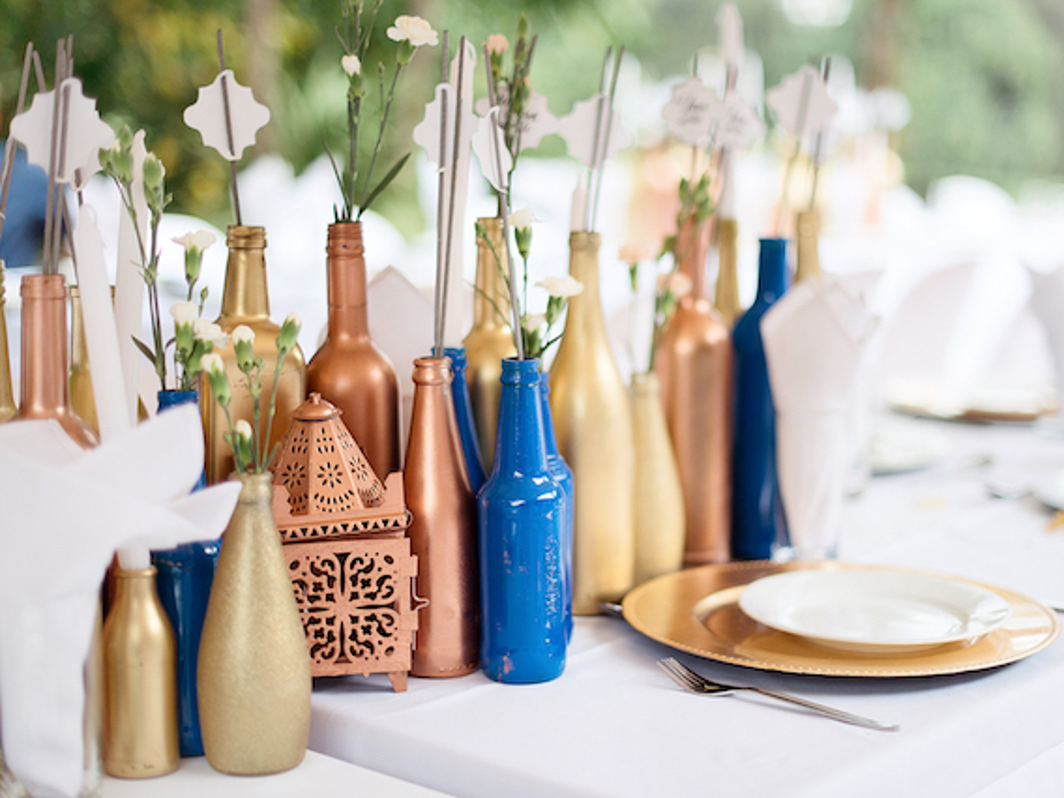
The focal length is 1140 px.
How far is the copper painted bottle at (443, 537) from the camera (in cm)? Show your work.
Edge pixels: (435, 357), (449, 677)
Real size ≈ 21.5 cm
Size in pixels = √((449 − 435)² + (677 − 357)²) = 320 px
Distance from the camera = focal length × real size ÷ size in pixels = 1140 × 21.5 ÷ 320 = 76.6 cm
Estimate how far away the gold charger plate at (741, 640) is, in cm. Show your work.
Edge pixels: (624, 618), (1058, 618)
Real size ≈ 31.2 cm
Size in pixels = 1058 − 624 = 434 px
Distance from the camera = focal length × real size ÷ size in pixels = 1140 × 31.2 ÷ 434 = 82.0 cm
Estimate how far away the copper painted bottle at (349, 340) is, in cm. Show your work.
Edge pixels: (328, 230), (384, 479)
Real size ≈ 17.9 cm
Size in pixels = √((384 − 328)² + (479 − 230)²) = 255 px
Distance from the camera = focal length × real size ÷ size in pixels = 1140 × 17.9 ÷ 255 = 80.0 cm
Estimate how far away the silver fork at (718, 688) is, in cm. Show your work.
Edge pixels: (661, 659), (897, 730)
Real size ≈ 16.1 cm
Size in pixels = √((897 − 661)² + (730 − 659)²) = 246 px
Distance from the camera = focal length × real size ÷ size in pixels = 1140 × 16.1 ÷ 246 = 74.6 cm
